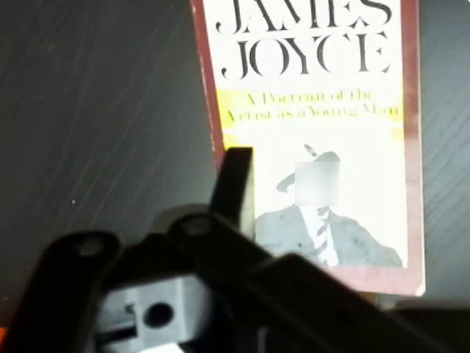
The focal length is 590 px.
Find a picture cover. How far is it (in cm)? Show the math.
Position in the image: (305, 14)
Edges: (210, 122), (419, 117)
Size in the image = sqrt((419 - 210)^2 + (122 - 117)^2) = 209 px
Real size: about 10.7 cm
Distance = focal length * real size / size in the image = 590 * 10.7 / 209 = 30.2 cm
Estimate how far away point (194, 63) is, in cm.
30.1
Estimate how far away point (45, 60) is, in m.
0.308
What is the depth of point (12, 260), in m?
0.357
